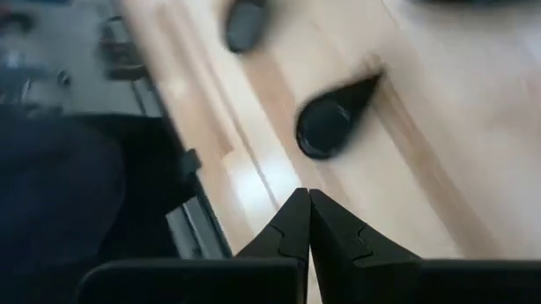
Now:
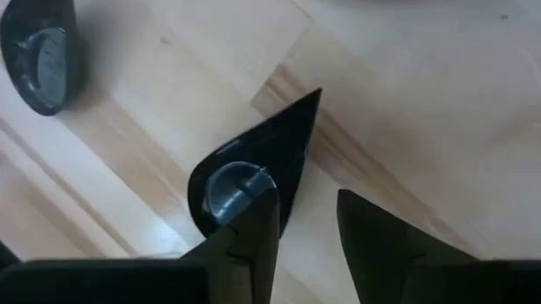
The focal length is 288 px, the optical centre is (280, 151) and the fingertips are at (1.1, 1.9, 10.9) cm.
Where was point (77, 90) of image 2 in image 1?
[254, 43]
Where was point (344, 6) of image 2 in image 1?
[418, 20]
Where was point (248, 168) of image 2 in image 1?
[335, 107]
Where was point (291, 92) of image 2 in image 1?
[373, 64]
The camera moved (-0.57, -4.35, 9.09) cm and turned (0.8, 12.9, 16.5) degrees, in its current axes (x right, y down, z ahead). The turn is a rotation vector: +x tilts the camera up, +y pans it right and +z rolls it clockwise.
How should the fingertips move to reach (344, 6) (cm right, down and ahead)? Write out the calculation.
In image 1: (418, 20)
Lens distortion: small
With the camera's turn undone = (418, 20) rotated by (-0.8, -12.9, -16.5) degrees = (307, 10)
Disparity in x = 307 − 344 = -37 px
Pixels from centre = 307 − 280 = 27 px
Depth = (focal length × move right − pixels from centre × move ahead) ÷ disparity = (288 × (-0.57) − 27 × 9.09) ÷ (-37) = (-164.16 − 245.43) ÷ (-37) = -409.59 ÷ (-37) = 11.1 cm
Right of the camera = (x − centre x) × depth ÷ focal length = (344 − 280) × 11.1 ÷ 288 = 2.5 cm
Down from the camera = (y − centre y) × depth ÷ focal length = (6 − 151) × 11.1 ÷ 288 = -5.6 cm
Offset = (right, down, depth) − fingertips = (2.5, -5.6, 11.1) − (1.1, 1.9, 10.9) = (1.4, -7.5, 0.2) cm
Between the fingers? no
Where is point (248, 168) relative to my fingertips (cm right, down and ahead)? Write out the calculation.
In image 1: (335, 107)
Lens distortion: small
With the camera's turn undone = (335, 107) rotated by (-0.8, -12.9, -16.5) degrees = (256, 107)
Disparity in y = 107 − 168 = -61 px
Pixels from centre = 107 − 151 = -44 px
Depth = (focal length × move down − pixels from centre × move ahead) ÷ disparity = (288 × (-4.35) − (-44) × 9.09) ÷ (-61) = (-1252.8 − (-399.96)) ÷ (-61) = -852.84 ÷ (-61) = 14.0 cm
Right of the camera = (x − centre x) × depth ÷ focal length = (248 − 280) × 14.0 ÷ 288 = -1.6 cm
Down from the camera = (y − centre y) × depth ÷ focal length = (168 − 151) × 14.0 ÷ 288 = 0.8 cm
Offset = (right, down, depth) − fingertips = (-1.6, 0.8, 14.0) − (1.1, 1.9, 10.9) = (-2.7, -1.1, 3.1) cm
Between the fingers? no
